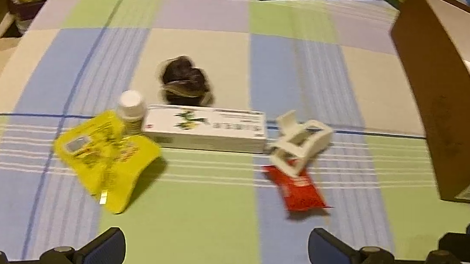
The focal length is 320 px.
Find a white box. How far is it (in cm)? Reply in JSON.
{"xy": [209, 128], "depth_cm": 32.4}
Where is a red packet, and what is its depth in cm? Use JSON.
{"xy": [300, 192], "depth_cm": 28.9}
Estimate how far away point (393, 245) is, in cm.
28.9
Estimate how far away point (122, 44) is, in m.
0.42
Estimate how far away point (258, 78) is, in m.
0.40
